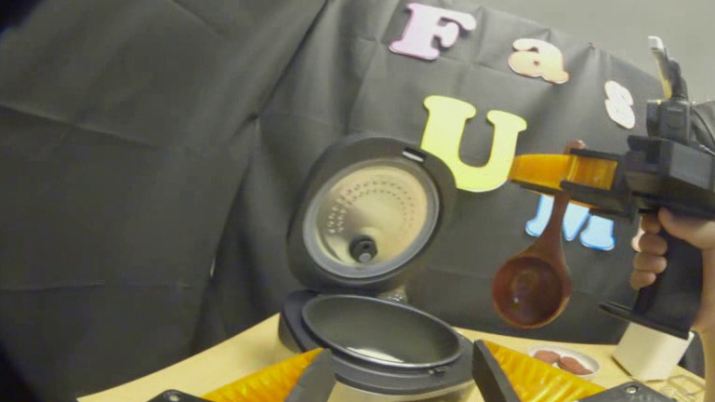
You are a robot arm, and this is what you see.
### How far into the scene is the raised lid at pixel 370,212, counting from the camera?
Roughly 0.430 meters

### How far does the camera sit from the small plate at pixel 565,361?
Roughly 0.488 meters

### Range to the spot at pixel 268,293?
Roughly 0.857 meters

